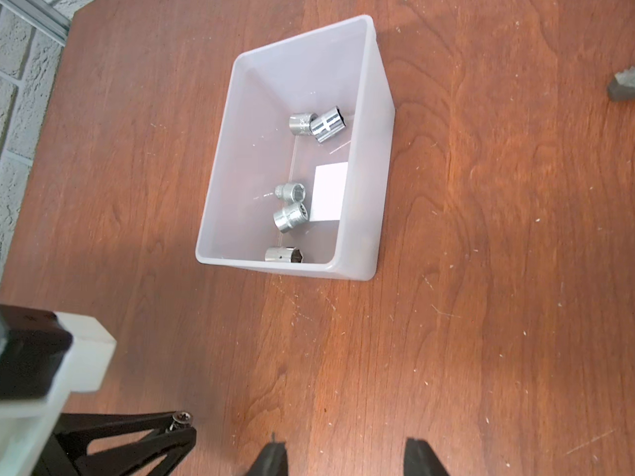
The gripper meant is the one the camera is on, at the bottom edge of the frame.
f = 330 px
Going 300 millimetres along the direction the fingers point: short of the storage box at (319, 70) still?
no
left or right to line up w/ the storage box? Tell me briefly.
Confirmed: left.
How much further along its pointing direction must the tool tip go to reach the level of the white square? Tell me briefly.
The white square: 214 millimetres.
